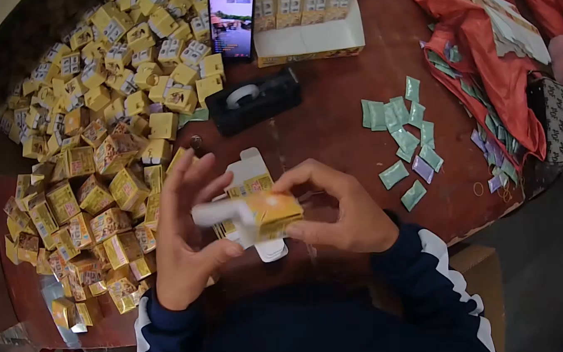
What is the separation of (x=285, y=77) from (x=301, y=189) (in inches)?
7.79

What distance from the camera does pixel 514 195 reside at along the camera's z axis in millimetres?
437

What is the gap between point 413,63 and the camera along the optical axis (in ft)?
1.534

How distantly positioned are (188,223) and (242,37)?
317mm

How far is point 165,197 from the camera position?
22.9 centimetres

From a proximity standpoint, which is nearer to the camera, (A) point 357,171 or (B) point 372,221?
(B) point 372,221

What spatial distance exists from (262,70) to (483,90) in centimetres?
50.1

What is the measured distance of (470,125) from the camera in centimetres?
45.4

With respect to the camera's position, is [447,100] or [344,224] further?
[447,100]

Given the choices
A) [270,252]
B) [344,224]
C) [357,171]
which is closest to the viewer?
[344,224]

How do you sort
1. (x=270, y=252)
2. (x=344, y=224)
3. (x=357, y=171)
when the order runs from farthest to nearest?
(x=357, y=171), (x=270, y=252), (x=344, y=224)

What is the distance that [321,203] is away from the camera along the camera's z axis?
312mm

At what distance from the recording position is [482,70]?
394mm

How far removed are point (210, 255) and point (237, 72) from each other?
35.6cm

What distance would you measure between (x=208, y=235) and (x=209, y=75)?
0.873 feet

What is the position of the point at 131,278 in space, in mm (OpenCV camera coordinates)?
(-247, 157, 338)

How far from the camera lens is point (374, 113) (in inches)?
17.48

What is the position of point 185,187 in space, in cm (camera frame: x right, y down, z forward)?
(-10.4, 1.0, 26.3)

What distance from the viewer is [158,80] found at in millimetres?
402

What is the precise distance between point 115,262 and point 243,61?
407 mm

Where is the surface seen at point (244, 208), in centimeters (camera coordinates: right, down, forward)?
(-3.5, 3.0, 24.2)

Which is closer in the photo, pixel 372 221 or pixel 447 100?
pixel 372 221

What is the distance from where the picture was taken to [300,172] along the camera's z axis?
0.257 meters
